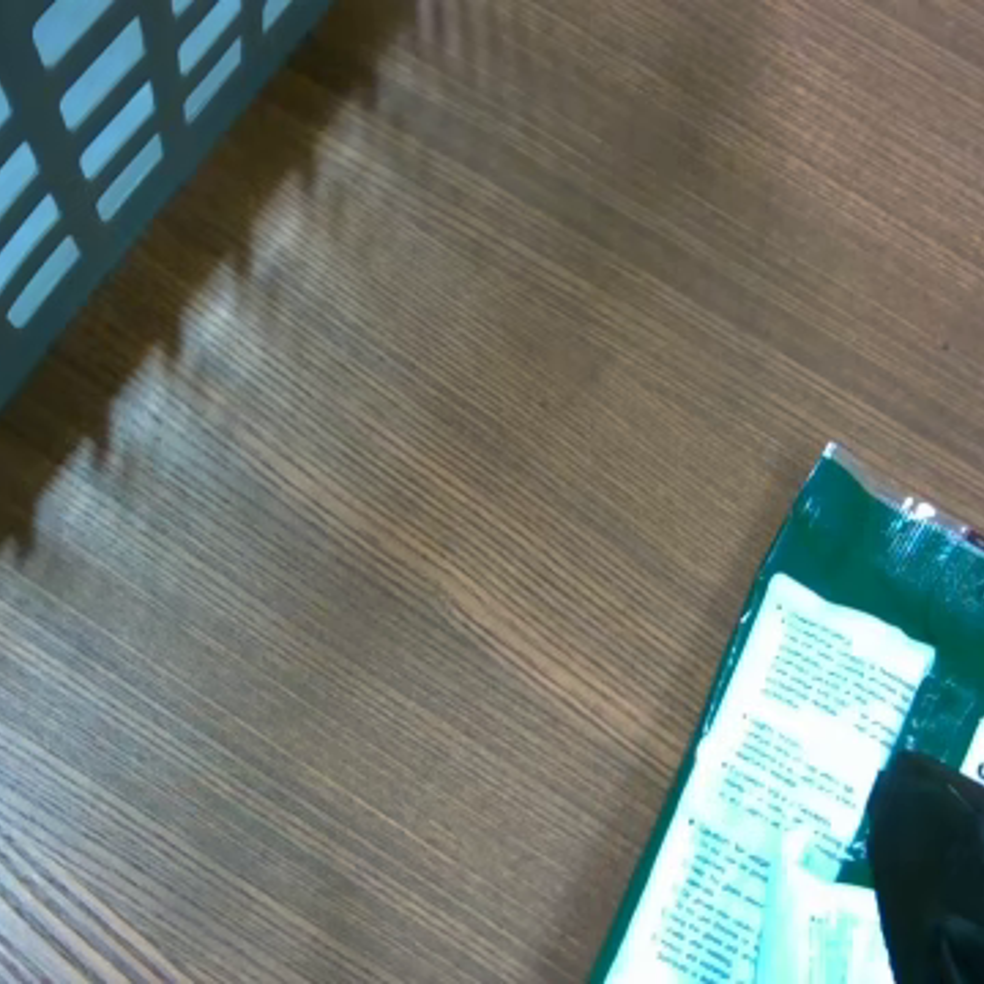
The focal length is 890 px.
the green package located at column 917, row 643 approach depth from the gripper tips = 14.7 centimetres
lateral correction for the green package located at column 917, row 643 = Right
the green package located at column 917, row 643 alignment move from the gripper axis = Right: 15.0 centimetres, down: 8.5 centimetres
